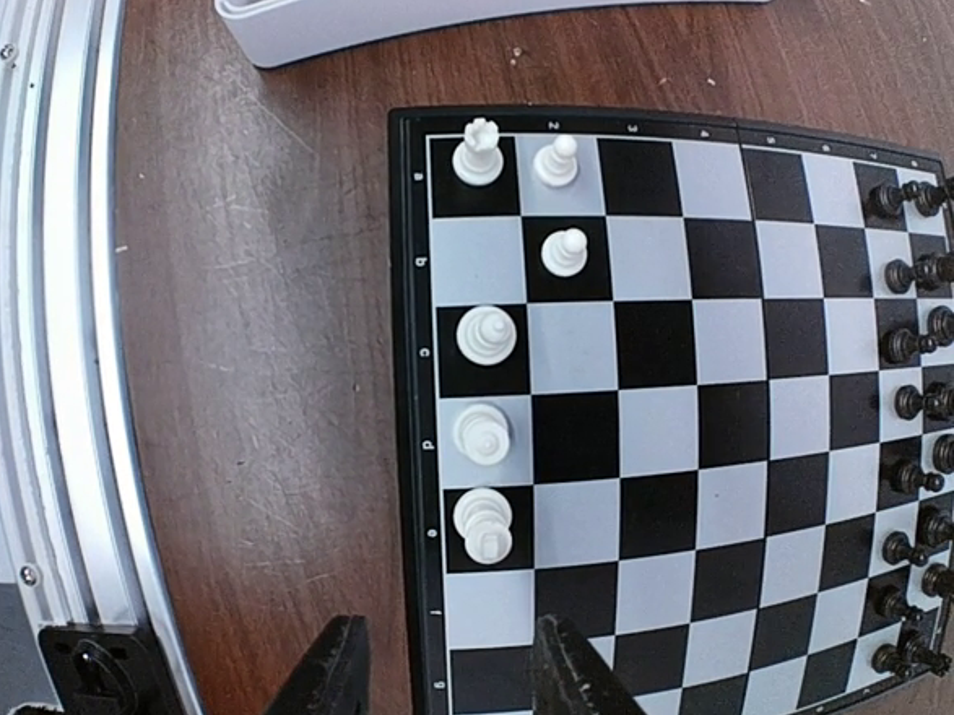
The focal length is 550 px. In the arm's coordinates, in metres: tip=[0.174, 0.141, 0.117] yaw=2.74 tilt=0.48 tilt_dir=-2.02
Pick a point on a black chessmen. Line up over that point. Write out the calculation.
Black chessmen: pixel (897, 548)
Where the gripper would land: (445, 526)
Gap right in the image ~ 0.204 m
Gap up in the image ~ -0.034 m
Image right, in the arm's axes = (cos(yaw), sin(yaw)) = (cos(2.74), sin(2.74)) = (-0.920, 0.391)
Image up, in the arm's axes = (-sin(yaw), cos(yaw)) = (-0.391, -0.920)
Move = gap right * image right + gap up * image up = 0.204 * (-0.920, 0.391) + (-0.034) * (-0.391, -0.920) = (-0.174, 0.111) m
New position = tip + move = (0.174, 0.141) + (-0.174, 0.111) = (0.000, 0.252) m
Distance to move = sqrt((-0.174)**2 + 0.111**2) = 0.206 m
Lined up to begin with (within 0.02 m)? 0.206 >= 0.02, so no
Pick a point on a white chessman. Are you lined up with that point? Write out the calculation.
White chessman: pixel (478, 160)
Where the gripper would land: (445, 526)
Gap right in the image ~ 0.014 m
Gap up in the image ~ 0.125 m
Image right, in the arm's axes = (cos(yaw), sin(yaw)) = (cos(2.74), sin(2.74)) = (-0.920, 0.391)
Image up, in the arm's axes = (-sin(yaw), cos(yaw)) = (-0.391, -0.920)
Move = gap right * image right + gap up * image up = 0.014 * (-0.920, 0.391) + 0.125 * (-0.391, -0.920) = (-0.062, -0.110) m
New position = tip + move = (0.174, 0.141) + (-0.062, -0.110) = (0.112, 0.031) m
Distance to move = sqrt((-0.062)**2 + (-0.110)**2) = 0.126 m
Lined up (within 0.02 m)? 0.126 >= 0.02, so no
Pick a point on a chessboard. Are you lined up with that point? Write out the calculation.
Chessboard: pixel (659, 345)
Where the gripper would land: (445, 526)
Gap right in the image ~ 0.079 m
Gap up in the image ~ 0.061 m
Image right, in the arm's axes = (cos(yaw), sin(yaw)) = (cos(2.74), sin(2.74)) = (-0.920, 0.391)
Image up, in the arm's axes = (-sin(yaw), cos(yaw)) = (-0.391, -0.920)
Move = gap right * image right + gap up * image up = 0.079 * (-0.920, 0.391) + 0.061 * (-0.391, -0.920) = (-0.097, -0.025) m
New position = tip + move = (0.174, 0.141) + (-0.097, -0.025) = (0.077, 0.116) m
Distance to move = sqrt((-0.097)**2 + (-0.025)**2) = 0.100 m
Lined up (within 0.02 m)? 0.100 >= 0.02, so no
